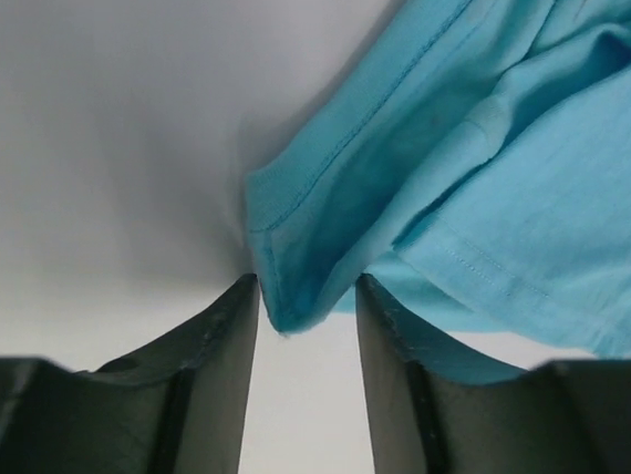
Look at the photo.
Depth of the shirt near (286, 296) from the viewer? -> I'd estimate 147 millimetres.
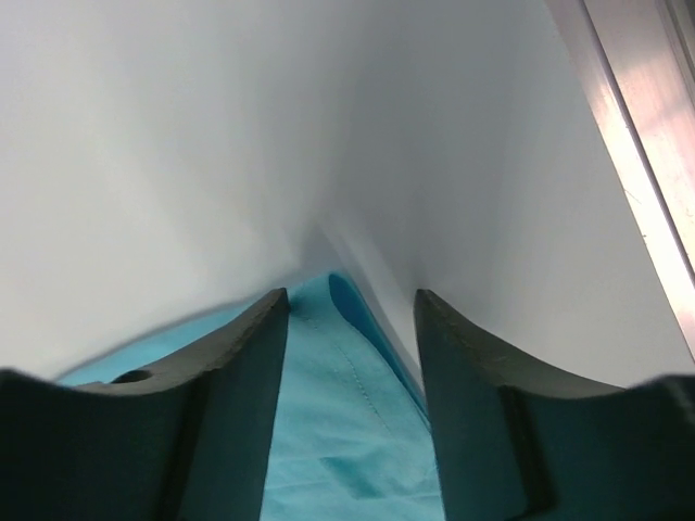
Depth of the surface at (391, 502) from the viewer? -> I'd estimate 167 millimetres.
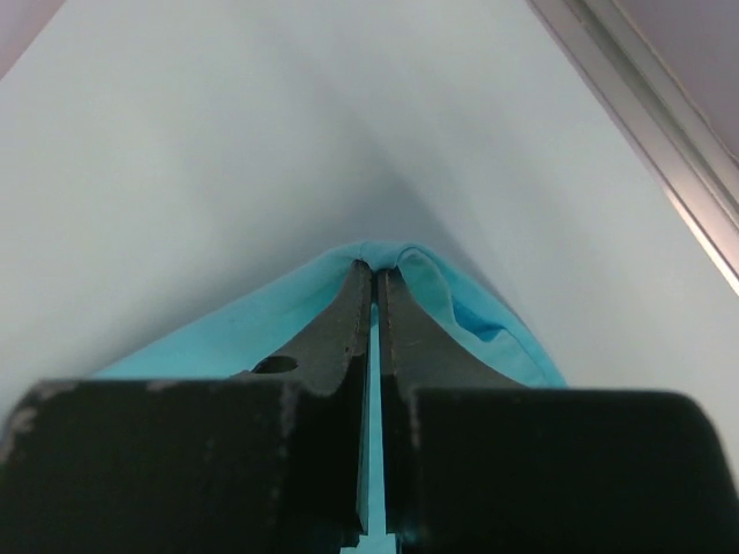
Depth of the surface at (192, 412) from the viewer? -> I'd estimate 37 millimetres.
